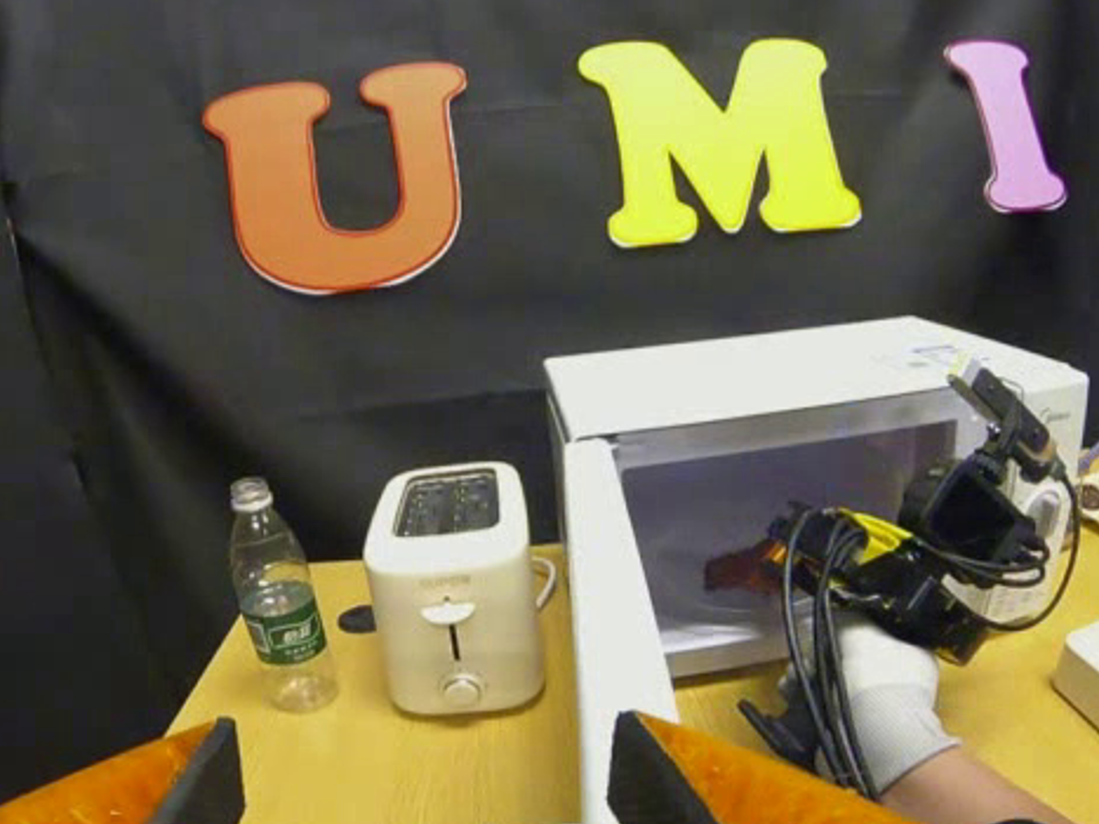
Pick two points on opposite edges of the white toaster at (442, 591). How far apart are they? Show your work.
Real size ≈ 11.3 cm
Edges: (374, 604), (533, 576)
Apparent size = √((533 − 374)² + (604 − 576)²) = 161 px
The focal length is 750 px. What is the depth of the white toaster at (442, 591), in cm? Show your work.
Depth = focal length × real size ÷ apparent size = 750 × 11.3 ÷ 161 = 52.6 cm
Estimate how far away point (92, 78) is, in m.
0.771
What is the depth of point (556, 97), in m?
0.816
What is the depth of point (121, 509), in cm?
86.3
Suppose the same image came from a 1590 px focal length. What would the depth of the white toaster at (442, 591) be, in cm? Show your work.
Depth = focal length × real size ÷ apparent size = 1590 × 11.3 ÷ 161 = 111.6 cm
